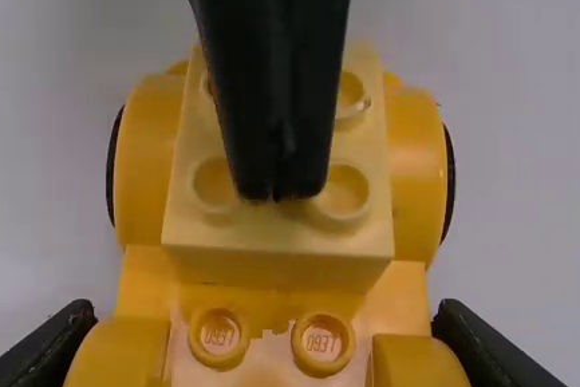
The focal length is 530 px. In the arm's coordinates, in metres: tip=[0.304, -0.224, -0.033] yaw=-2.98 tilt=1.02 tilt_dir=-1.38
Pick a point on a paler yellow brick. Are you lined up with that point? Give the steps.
Paler yellow brick: at (279, 247)
Where the gripper would land if lowered vertically: (259, 331)
Offset right in the image ≈ 0.005 m
Offset up in the image ≈ 0.005 m
Image right, in the arm's axes = (cos(yaw), sin(yaw)) = (cos(-2.98), sin(-2.98)) = (-0.987, -0.161)
Image up, in the arm's axes = (-sin(yaw), cos(yaw)) = (0.161, -0.987)
Move = offset right × image right + offset up × image up = 0.005 × (-0.987, -0.161) + 0.005 × (0.161, -0.987) = (-0.004, -0.006) m
Goal = tip + move = (0.304, -0.224) + (-0.004, -0.006) = (0.300, -0.230) m
Distance to move = √((-0.004)² + (-0.006)²) = 0.007 m
Lined up (within 0.02 m)? 0.007 < 0.02, so yes
